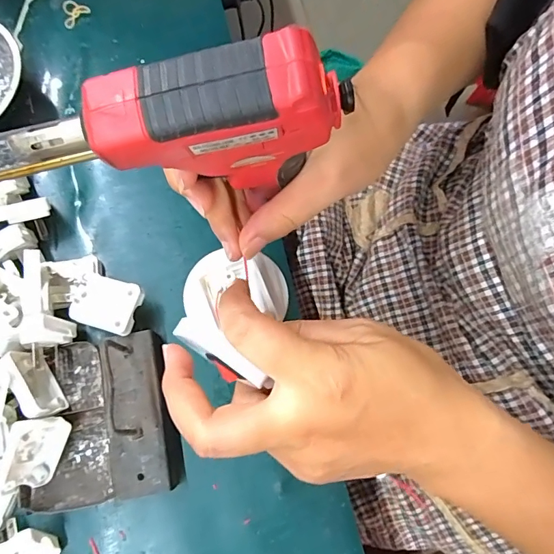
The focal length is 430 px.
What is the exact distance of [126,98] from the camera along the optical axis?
14.2 centimetres

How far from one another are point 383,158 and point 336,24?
143.9cm

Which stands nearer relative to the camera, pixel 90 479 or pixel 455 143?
pixel 90 479

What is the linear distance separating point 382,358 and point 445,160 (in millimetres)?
272

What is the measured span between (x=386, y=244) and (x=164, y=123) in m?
0.28

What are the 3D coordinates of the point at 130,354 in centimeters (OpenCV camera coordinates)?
(-10.6, 5.6, 30.0)

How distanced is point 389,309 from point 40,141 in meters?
0.30

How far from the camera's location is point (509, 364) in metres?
0.33

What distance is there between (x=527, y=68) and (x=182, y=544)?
14.00 inches

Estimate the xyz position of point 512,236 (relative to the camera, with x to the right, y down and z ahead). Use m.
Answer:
(0.126, -0.022, 0.247)

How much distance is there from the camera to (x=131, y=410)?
290mm

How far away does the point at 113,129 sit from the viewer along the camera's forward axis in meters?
0.14

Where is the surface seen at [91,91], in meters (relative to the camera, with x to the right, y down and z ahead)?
(-0.063, -0.063, 0.142)

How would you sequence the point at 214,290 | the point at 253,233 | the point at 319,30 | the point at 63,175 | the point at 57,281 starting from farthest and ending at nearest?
the point at 319,30 > the point at 63,175 > the point at 57,281 > the point at 214,290 > the point at 253,233

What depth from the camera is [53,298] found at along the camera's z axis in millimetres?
298

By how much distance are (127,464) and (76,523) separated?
6.2cm

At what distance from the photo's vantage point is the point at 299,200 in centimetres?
22.0

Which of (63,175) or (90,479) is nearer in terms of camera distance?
(90,479)

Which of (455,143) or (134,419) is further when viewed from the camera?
(455,143)

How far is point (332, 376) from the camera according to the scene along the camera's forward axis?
18.2 centimetres

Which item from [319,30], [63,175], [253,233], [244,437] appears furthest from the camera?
[319,30]

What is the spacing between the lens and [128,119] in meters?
0.14

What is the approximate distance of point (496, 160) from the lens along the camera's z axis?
0.26 meters
